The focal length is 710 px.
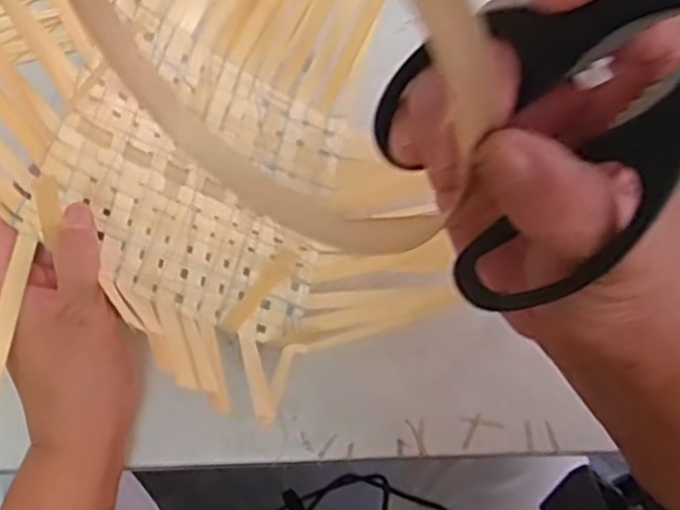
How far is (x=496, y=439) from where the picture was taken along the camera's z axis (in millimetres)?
418

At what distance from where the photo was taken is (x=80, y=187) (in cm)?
36.1

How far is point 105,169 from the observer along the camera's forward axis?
37.1 centimetres

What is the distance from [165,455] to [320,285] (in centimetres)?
13.0

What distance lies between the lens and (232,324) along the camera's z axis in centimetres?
38.5

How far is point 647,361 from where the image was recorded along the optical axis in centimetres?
27.4

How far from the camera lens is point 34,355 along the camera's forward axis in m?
0.303

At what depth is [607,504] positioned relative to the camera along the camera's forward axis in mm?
355

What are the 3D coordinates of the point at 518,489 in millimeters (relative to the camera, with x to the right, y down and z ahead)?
(136, 190, 624)

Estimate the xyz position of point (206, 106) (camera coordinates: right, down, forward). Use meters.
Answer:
(-0.081, -0.088, 0.420)

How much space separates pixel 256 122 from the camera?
43.9 cm

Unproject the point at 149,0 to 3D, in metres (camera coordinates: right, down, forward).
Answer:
(-0.112, -0.149, 0.408)

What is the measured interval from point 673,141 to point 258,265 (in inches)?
9.64

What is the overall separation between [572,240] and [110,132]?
259 mm

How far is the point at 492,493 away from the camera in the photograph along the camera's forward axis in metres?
0.642

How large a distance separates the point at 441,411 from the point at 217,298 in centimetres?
13.8

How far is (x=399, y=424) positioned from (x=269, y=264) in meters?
0.113
